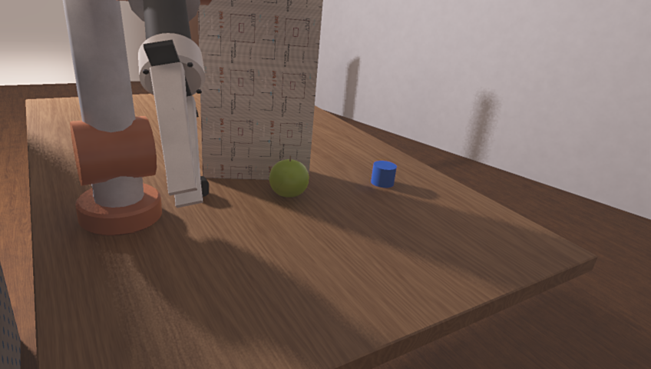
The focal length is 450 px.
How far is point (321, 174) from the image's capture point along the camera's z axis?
0.916 meters

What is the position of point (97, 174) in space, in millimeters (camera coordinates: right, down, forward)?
(-311, -14, 609)

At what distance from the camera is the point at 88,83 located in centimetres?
59.3

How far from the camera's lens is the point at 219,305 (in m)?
0.533

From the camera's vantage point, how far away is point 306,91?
31.57 inches

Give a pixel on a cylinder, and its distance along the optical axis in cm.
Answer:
[383, 174], 87.0 cm

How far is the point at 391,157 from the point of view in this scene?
1042 millimetres

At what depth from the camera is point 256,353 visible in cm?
47.1

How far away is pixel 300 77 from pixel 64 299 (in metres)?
0.494

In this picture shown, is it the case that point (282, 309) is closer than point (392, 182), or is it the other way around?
point (282, 309)

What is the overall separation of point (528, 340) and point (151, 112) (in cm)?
152.2

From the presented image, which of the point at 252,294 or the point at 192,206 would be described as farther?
the point at 192,206

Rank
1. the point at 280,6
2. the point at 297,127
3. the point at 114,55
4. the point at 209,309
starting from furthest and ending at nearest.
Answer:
the point at 297,127
the point at 280,6
the point at 114,55
the point at 209,309

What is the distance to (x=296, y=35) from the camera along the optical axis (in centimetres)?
75.9

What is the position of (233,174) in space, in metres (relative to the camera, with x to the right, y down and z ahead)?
(-0.175, -0.018, 0.853)

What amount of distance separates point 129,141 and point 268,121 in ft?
0.868

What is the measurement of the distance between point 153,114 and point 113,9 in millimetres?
610

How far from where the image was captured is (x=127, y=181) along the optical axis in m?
0.644
